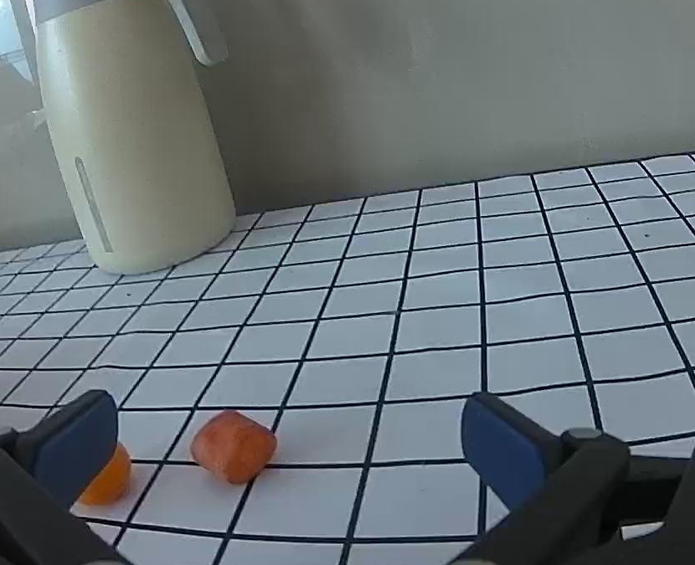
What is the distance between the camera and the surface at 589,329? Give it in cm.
Its depth is about 29.4 cm.
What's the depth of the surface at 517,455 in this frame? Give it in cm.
11.2 cm from the camera.
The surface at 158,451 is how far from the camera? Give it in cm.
It's about 27.8 cm away.
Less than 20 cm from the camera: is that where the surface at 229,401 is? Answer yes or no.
no
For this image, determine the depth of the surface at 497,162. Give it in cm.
Maybe 53.3 cm.
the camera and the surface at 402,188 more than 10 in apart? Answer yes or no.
yes
